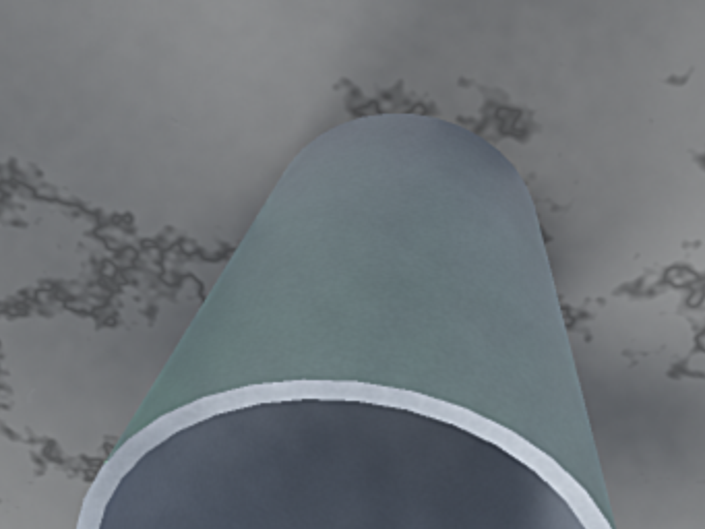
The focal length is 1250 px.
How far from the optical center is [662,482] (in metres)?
0.277

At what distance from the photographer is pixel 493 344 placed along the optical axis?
168 mm

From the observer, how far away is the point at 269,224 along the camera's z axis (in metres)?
0.205

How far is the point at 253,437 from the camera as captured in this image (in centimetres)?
22.4

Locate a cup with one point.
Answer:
(358, 511)

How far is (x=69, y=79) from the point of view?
238 millimetres
